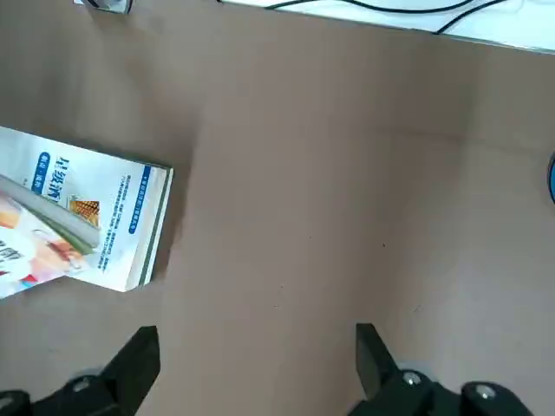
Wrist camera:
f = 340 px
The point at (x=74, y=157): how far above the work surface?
Relative to the work surface, the height of the point at (x=74, y=157) is 5.1 centimeters.
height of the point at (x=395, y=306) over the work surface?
Relative to the work surface, the height of the point at (x=395, y=306) is 0.0 centimeters.
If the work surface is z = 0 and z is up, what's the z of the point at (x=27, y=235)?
The point at (x=27, y=235) is 11.8 centimeters above the work surface.
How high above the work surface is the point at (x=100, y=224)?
Relative to the work surface, the height of the point at (x=100, y=224) is 5.3 centimeters.
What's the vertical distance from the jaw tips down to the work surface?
To bring its tips level with the work surface, the hand must descend 31.9 centimeters.
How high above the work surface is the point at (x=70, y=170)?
Relative to the work surface, the height of the point at (x=70, y=170) is 5.2 centimeters.
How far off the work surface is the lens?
The lens's height over the work surface is 47.4 centimeters.
